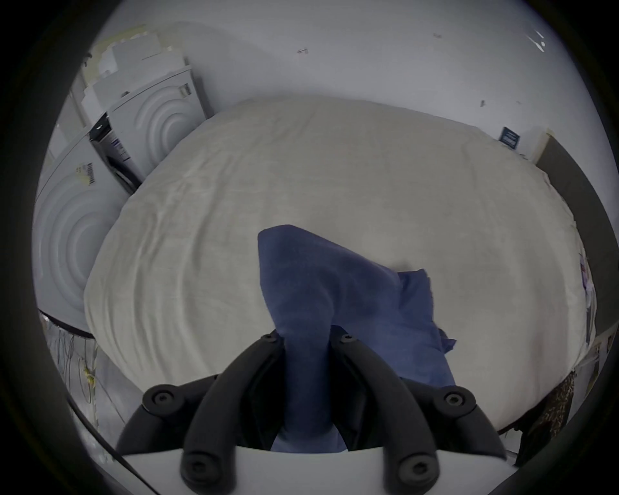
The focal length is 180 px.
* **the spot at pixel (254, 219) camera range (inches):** 11.7
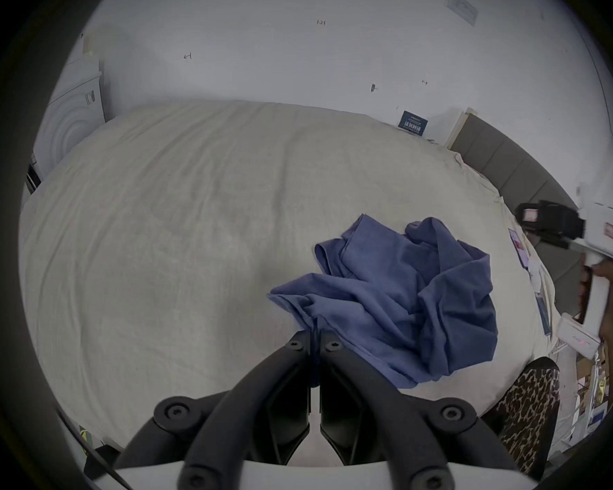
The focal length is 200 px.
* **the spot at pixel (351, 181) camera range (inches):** 15.1
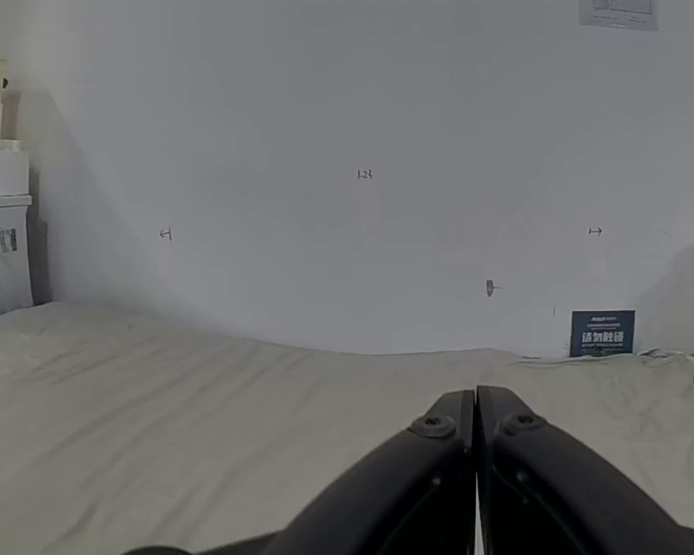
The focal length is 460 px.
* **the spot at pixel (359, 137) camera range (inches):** 46.2
